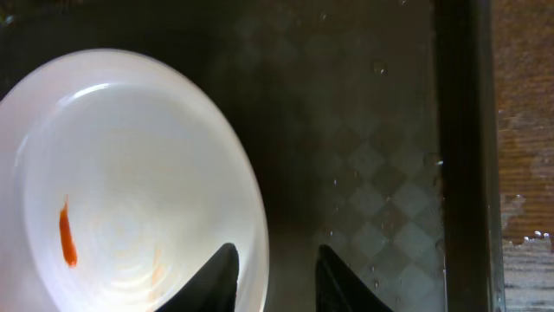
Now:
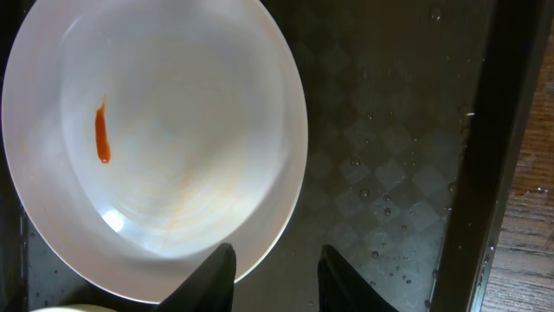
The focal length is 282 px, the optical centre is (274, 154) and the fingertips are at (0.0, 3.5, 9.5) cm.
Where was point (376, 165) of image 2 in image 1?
[352, 233]
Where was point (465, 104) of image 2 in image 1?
[431, 153]
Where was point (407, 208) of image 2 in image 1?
[396, 276]
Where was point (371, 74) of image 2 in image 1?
[327, 138]
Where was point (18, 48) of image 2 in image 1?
out of view
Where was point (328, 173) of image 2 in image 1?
[302, 248]
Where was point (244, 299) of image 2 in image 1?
out of view
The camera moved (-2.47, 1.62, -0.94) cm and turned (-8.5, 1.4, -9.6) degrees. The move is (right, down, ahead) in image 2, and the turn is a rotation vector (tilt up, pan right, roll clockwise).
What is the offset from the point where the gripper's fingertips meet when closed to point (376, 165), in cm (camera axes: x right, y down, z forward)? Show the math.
Same point in image 1: (352, 233)
Lens distortion: small
With the camera's turn undone = (352, 233) rotated by (8.5, -1.4, 9.6) degrees = (332, 200)
Parallax in x = 332 - 376 = -44 px
Pixels from centre = 332 - 274 = 58 px
Depth = (focal length × move right - pixels from centre × move ahead) / parallax = (282 × (-2.47) - 58 × (-0.94)) / (-44) = (-696.54 - (-54.52)) / (-44) = -642.02 / (-44) = 14.6 cm
Right of the camera = (x - centre x) × depth / focal length = (376 - 274) × 14.6 / 282 = 5.3 cm
Down from the camera = (y - centre y) × depth / focal length = (165 - 154) × 14.6 / 282 = 0.6 cm
Offset = (right, down, depth) - fingertips = (5.3, 0.6, 14.6) - (0.0, 3.5, 9.5) = (5.3, -2.9, 5.1) cm
Would closing now pinch that exact spot? no
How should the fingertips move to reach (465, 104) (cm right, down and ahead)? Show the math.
Same point in image 1: (431, 153)
Lens distortion: small
With the camera's turn undone = (431, 153) rotated by (8.5, -1.4, 9.6) degrees = (424, 137)
Parallax in x = 424 - 465 = -41 px
Pixels from centre = 424 - 274 = 150 px
Depth = (focal length × move right - pixels from centre × move ahead) / parallax = (282 × (-2.47) - 150 × (-0.94)) / (-41) = (-696.54 - (-141)) / (-41) = -555.54 / (-41) = 13.5 cm
Right of the camera = (x - centre x) × depth / focal length = (465 - 274) × 13.5 / 282 = 9.1 cm
Down from the camera = (y - centre y) × depth / focal length = (104 - 154) × 13.5 / 282 = -2.4 cm
Offset = (right, down, depth) - fingertips = (9.1, -2.4, 13.5) - (0.0, 3.5, 9.5) = (9.1, -5.9, 4.0) cm
Would closing now pinch that exact spot? no
